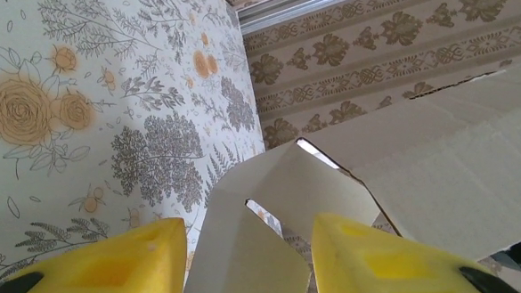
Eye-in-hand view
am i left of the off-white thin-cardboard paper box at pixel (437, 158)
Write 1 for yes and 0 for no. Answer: 1
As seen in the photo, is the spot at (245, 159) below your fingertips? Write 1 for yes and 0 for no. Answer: 0
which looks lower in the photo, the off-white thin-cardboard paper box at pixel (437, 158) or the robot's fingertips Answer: the robot's fingertips
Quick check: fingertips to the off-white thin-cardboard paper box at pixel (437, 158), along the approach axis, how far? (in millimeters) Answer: 20 mm
